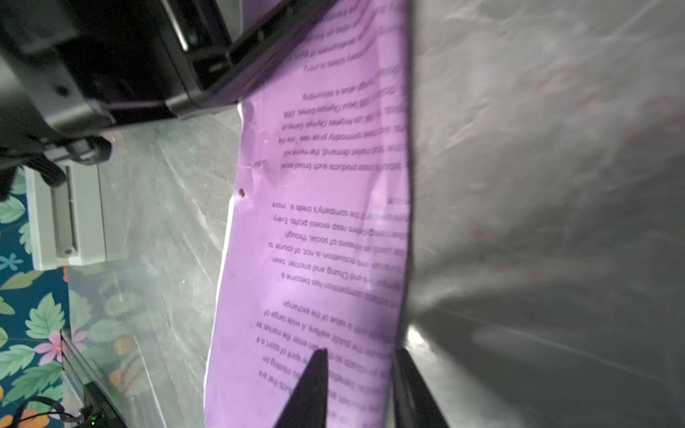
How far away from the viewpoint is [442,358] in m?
0.10

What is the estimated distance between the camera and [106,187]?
34.2 cm

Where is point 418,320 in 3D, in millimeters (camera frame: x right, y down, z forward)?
(30, 39, 106)

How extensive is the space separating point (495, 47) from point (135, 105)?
0.13 m

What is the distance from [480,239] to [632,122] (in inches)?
1.87

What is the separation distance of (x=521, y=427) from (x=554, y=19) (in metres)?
0.12

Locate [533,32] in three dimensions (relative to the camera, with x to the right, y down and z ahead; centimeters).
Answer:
(5.7, -5.1, 7.8)

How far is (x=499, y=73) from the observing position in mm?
84

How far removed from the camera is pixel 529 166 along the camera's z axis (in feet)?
0.27

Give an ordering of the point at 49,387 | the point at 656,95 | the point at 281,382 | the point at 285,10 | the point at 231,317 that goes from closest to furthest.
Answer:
the point at 656,95 → the point at 285,10 → the point at 281,382 → the point at 231,317 → the point at 49,387

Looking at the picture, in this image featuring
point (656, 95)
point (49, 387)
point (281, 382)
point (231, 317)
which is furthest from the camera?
point (49, 387)

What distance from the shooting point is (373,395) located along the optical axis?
11.7cm

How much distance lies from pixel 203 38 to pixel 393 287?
11.5 cm

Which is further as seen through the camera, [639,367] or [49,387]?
[49,387]

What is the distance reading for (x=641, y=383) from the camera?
69 millimetres

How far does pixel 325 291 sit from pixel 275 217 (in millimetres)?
45

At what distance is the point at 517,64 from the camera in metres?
0.08

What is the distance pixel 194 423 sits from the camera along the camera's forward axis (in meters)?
0.23

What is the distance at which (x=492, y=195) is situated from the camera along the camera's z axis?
0.09m

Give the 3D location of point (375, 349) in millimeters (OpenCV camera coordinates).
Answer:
(14, 53, 115)

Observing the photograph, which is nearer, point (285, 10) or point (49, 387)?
point (285, 10)

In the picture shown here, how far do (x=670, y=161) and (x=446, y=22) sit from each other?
0.239ft

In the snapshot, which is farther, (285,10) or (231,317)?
(231,317)
